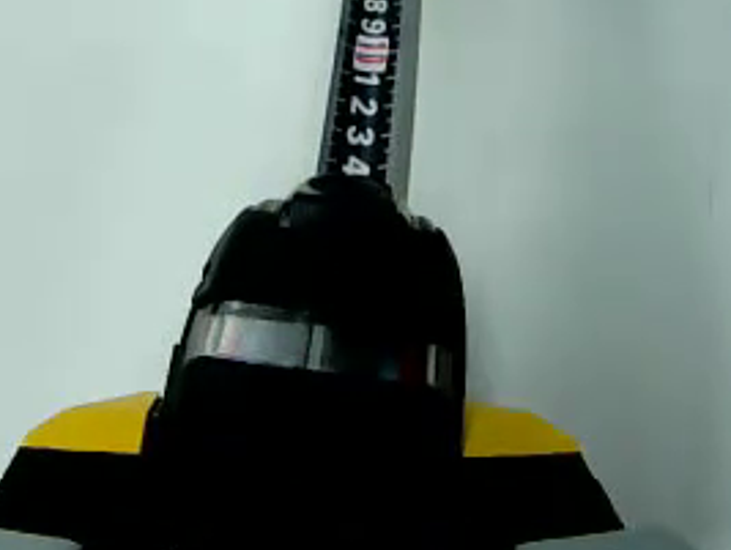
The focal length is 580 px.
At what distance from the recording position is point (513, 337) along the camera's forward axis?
6.58 inches

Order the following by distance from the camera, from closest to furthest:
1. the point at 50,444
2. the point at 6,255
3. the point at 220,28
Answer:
the point at 50,444 < the point at 6,255 < the point at 220,28

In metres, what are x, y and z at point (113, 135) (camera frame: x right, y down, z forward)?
(-0.083, -0.043, 0.174)

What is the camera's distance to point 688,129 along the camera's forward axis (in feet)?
0.617

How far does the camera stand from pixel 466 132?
182mm

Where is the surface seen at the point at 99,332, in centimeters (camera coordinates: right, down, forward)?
(-7.7, 2.0, 15.8)

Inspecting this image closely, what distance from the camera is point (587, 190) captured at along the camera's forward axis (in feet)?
0.590

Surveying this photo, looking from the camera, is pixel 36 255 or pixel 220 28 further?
pixel 220 28

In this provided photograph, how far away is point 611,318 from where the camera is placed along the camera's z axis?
17.0 centimetres

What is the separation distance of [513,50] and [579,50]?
0.089 feet

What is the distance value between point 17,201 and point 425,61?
0.147 m

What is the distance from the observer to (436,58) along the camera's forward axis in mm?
189

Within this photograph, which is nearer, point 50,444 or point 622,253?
point 50,444

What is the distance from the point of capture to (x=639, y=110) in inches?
7.44

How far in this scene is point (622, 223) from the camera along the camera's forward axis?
178 mm

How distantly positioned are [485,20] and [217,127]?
10.5cm

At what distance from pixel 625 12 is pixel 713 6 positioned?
5.2cm

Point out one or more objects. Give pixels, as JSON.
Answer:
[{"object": "tape measure", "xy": [316, 362]}]
